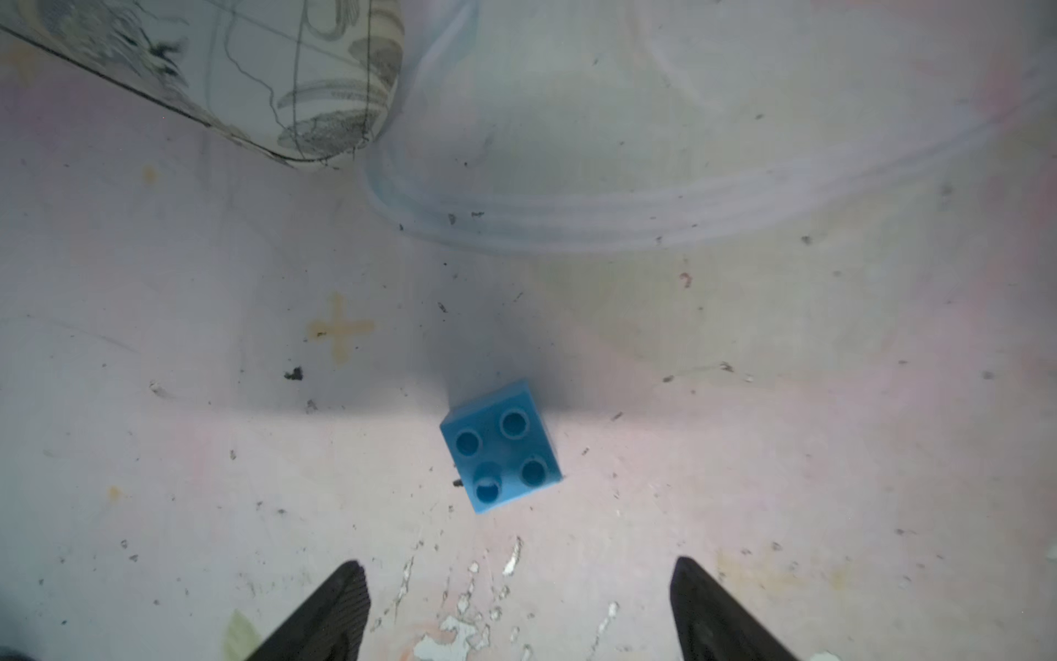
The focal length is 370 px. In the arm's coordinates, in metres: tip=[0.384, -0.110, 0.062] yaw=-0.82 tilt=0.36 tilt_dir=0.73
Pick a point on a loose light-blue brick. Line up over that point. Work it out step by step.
Loose light-blue brick: at (499, 447)
Where the gripper would land: (517, 503)
Gap right in the image ≈ -0.006 m
Gap up in the image ≈ 0.017 m
Image right, in the arm's axes = (cos(yaw), sin(yaw)) = (cos(-0.82), sin(-0.82)) = (0.682, -0.731)
Image up, in the arm's axes = (-sin(yaw), cos(yaw)) = (0.731, 0.682)
Move = gap right × image right + gap up × image up = -0.006 × (0.682, -0.731) + 0.017 × (0.731, 0.682) = (0.008, 0.016) m
Goal = tip + move = (0.384, -0.110) + (0.008, 0.016) = (0.392, -0.094) m
Distance to move = √(0.008² + 0.016²) = 0.018 m
Lined up before the move (within 0.02 m)? 0.018 < 0.02, so yes
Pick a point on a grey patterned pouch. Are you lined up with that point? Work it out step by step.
Grey patterned pouch: at (257, 75)
Where the gripper would land: (517, 503)
Gap right in the image ≈ -0.068 m
Gap up in the image ≈ 0.118 m
Image right, in the arm's axes = (cos(yaw), sin(yaw)) = (cos(-0.82), sin(-0.82)) = (0.682, -0.731)
Image up, in the arm's axes = (-sin(yaw), cos(yaw)) = (0.731, 0.682)
Move = gap right × image right + gap up × image up = -0.068 × (0.682, -0.731) + 0.118 × (0.731, 0.682) = (0.040, 0.130) m
Goal = tip + move = (0.384, -0.110) + (0.040, 0.130) = (0.424, 0.020) m
Distance to move = √(0.040² + 0.130²) = 0.136 m
Lined up (within 0.02 m)? 0.136 ≥ 0.02, so no
